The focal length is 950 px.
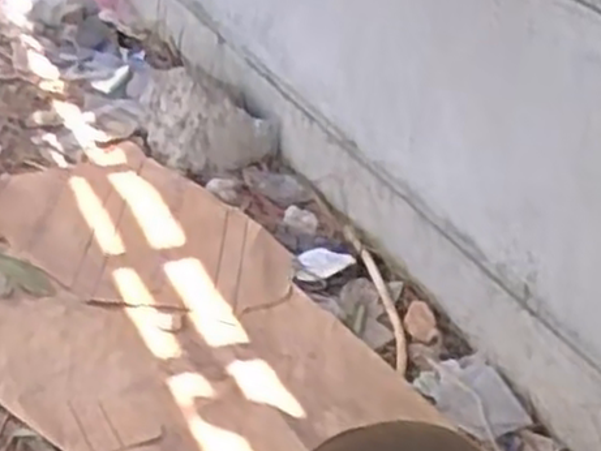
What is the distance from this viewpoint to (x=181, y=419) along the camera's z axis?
47.57 inches

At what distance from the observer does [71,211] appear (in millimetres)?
1561

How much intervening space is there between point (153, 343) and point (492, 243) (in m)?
0.506

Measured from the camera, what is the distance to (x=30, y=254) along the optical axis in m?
1.454

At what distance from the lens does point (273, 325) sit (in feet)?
4.770

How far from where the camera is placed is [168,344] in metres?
1.360

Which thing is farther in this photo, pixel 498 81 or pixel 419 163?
pixel 419 163

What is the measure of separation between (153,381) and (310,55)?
0.728 metres

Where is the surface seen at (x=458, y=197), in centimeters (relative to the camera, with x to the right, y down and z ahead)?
(23.6, -4.2, 142.7)

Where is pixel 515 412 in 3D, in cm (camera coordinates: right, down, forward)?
(29.5, 25.7, 131.5)

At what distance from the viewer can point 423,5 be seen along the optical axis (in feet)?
4.722

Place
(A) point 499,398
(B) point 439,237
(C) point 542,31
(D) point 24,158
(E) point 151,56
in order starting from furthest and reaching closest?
(E) point 151,56 → (D) point 24,158 → (B) point 439,237 → (A) point 499,398 → (C) point 542,31

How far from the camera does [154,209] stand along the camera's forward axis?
1624 millimetres

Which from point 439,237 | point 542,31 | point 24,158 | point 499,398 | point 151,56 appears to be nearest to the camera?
point 542,31

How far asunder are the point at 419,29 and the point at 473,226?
31.5cm

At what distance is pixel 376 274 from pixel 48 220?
1.773 ft

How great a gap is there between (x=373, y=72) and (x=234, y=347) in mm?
538

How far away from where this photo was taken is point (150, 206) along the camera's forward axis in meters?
1.628

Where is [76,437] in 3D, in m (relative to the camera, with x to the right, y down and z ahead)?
(-0.274, 0.259, 1.150)

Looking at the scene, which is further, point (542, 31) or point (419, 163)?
point (419, 163)

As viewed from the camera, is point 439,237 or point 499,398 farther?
point 439,237

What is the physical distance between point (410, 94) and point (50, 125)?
74.2 cm

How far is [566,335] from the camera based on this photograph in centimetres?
125.0
